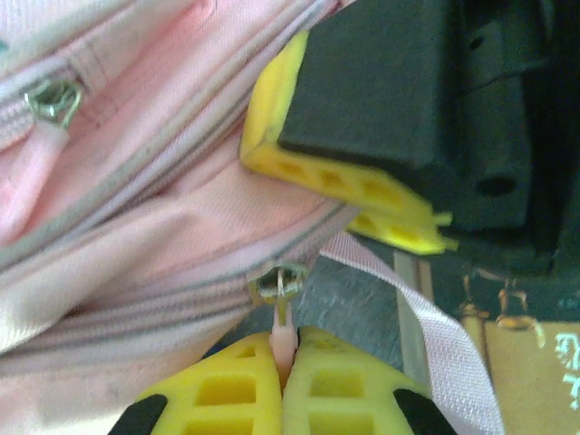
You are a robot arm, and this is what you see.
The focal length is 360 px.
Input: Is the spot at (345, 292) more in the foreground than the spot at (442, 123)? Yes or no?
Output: No
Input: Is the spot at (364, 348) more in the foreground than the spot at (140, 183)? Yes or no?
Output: No
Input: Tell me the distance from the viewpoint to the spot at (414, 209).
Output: I'd say 69 millimeters.
